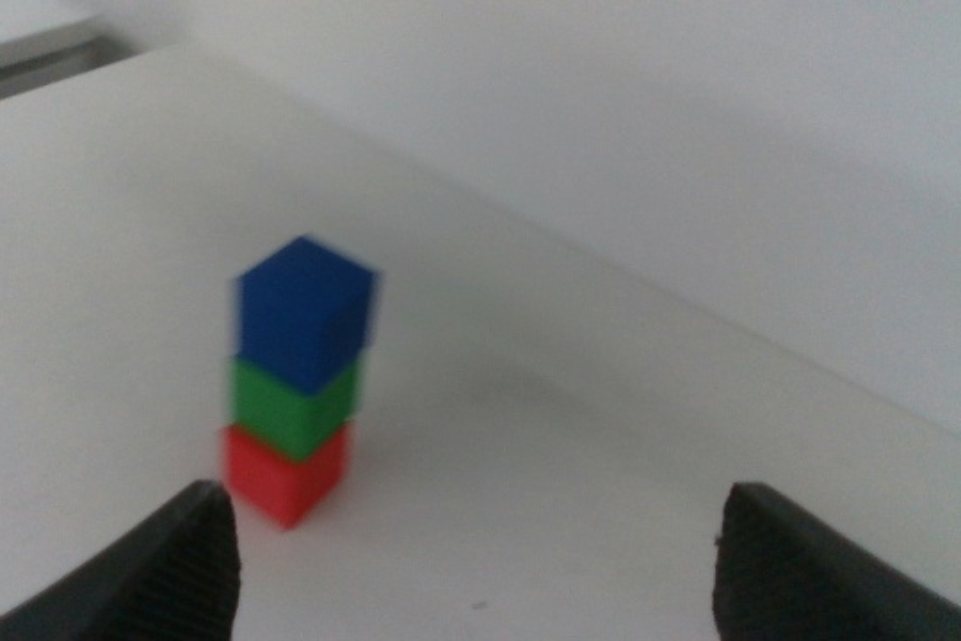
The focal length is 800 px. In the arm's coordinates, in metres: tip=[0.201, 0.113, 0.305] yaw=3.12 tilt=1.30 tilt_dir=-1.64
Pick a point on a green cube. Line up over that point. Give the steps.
Green cube: pixel (292, 419)
Where the gripper would land: below the image
Offset right in the image ≈ -0.051 m
Offset up in the image ≈ 0.217 m
Image right, in the arm's axes = (cos(yaw), sin(yaw)) = (cos(3.12), sin(3.12)) = (-1.000, 0.022)
Image up, in the arm's axes = (-sin(yaw), cos(yaw)) = (-0.022, -1.000)
Move = offset right × image right + offset up × image up = -0.051 × (-1.000, 0.022) + 0.217 × (-0.022, -1.000) = (0.046, -0.218) m
Target = tip + move = (0.201, 0.113) + (0.046, -0.218) = (0.247, -0.105) m
Distance to move = √(0.046² + (-0.218)²) = 0.223 m
Lined up before the move (within 0.02 m)? 0.223 ≥ 0.02, so no
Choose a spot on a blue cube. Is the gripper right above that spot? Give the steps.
Blue cube: pixel (308, 287)
Where the gripper would land: below the image
Offset right in the image ≈ -0.049 m
Offset up in the image ≈ 0.239 m
Image right, in the arm's axes = (cos(yaw), sin(yaw)) = (cos(3.12), sin(3.12)) = (-1.000, 0.022)
Image up, in the arm's axes = (-sin(yaw), cos(yaw)) = (-0.022, -1.000)
Move = offset right × image right + offset up × image up = -0.049 × (-1.000, 0.022) + 0.239 × (-0.022, -1.000) = (0.044, -0.240) m
Target = tip + move = (0.201, 0.113) + (0.044, -0.240) = (0.245, -0.127) m
Distance to move = √(0.044² + (-0.240)²) = 0.244 m
Lined up (within 0.02 m)? 0.244 ≥ 0.02, so no
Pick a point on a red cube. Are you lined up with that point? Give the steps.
Red cube: pixel (282, 483)
Where the gripper would land: below the image
Offset right in the image ≈ -0.055 m
Offset up in the image ≈ 0.217 m
Image right, in the arm's axes = (cos(yaw), sin(yaw)) = (cos(3.12), sin(3.12)) = (-1.000, 0.022)
Image up, in the arm's axes = (-sin(yaw), cos(yaw)) = (-0.022, -1.000)
Move = offset right × image right + offset up × image up = -0.055 × (-1.000, 0.022) + 0.217 × (-0.022, -1.000) = (0.050, -0.218) m
Target = tip + move = (0.201, 0.113) + (0.050, -0.218) = (0.251, -0.105) m
Distance to move = √(0.050² + (-0.218)²) = 0.224 m
Lined up (within 0.02 m)? 0.224 ≥ 0.02, so no
